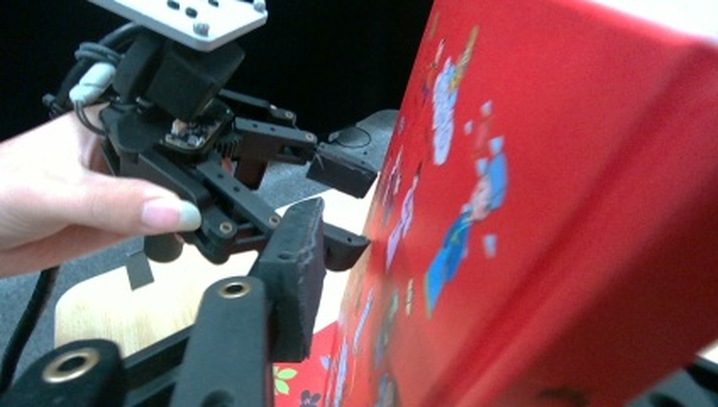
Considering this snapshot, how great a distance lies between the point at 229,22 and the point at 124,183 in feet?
0.270

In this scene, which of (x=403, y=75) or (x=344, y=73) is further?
(x=403, y=75)

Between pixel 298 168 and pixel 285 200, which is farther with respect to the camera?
pixel 298 168

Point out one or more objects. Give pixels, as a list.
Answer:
- book (544, 194)

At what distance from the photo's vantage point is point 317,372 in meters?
0.259

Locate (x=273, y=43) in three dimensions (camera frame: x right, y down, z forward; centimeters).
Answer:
(-28.5, -54.3, 124.4)

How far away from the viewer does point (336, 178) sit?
9.15 inches

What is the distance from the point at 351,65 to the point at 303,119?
0.960ft

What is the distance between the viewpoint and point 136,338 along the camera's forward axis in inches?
12.08

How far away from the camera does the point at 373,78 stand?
1.592 meters

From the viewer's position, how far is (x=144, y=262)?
375 mm

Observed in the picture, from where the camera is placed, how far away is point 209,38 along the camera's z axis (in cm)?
14.8

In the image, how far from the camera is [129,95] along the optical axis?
15.4cm

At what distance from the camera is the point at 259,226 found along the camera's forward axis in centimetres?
16.5

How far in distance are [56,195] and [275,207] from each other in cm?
125.3

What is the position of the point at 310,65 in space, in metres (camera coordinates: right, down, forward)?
(-0.176, -0.520, 1.382)

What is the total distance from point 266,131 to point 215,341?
6.44 inches

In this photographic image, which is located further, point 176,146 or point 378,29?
point 378,29
